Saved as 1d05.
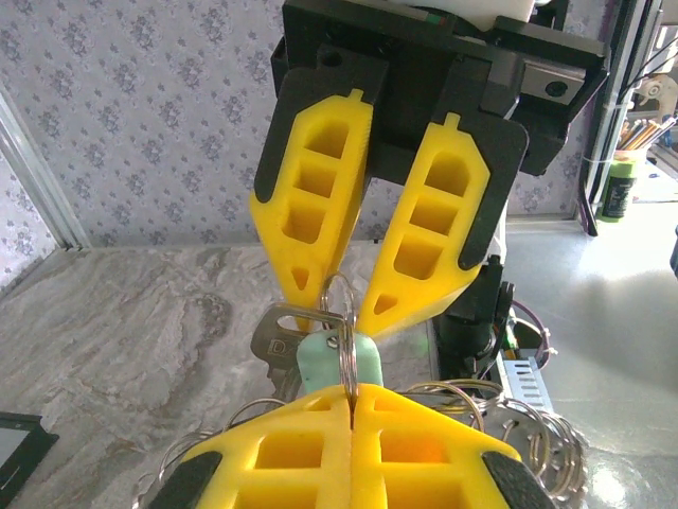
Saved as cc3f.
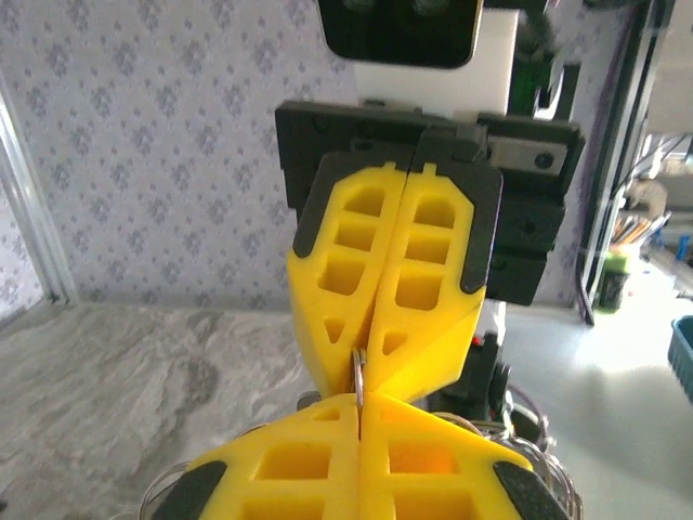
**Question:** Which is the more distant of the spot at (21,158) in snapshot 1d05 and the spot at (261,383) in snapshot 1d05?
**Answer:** the spot at (21,158) in snapshot 1d05

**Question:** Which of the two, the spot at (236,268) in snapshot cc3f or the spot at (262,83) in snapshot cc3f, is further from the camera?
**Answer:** the spot at (236,268) in snapshot cc3f

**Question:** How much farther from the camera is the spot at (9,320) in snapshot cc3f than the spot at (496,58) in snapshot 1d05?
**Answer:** 0.657 m

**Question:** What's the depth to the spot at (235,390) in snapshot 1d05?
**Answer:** 0.513 m

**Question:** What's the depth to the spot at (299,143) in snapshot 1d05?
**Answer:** 0.115 m

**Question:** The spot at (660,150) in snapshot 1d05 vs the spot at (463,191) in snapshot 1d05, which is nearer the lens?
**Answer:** the spot at (463,191) in snapshot 1d05

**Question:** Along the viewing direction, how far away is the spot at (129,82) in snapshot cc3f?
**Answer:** 0.696 m

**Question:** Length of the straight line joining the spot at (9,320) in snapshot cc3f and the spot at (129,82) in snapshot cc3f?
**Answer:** 0.486 m

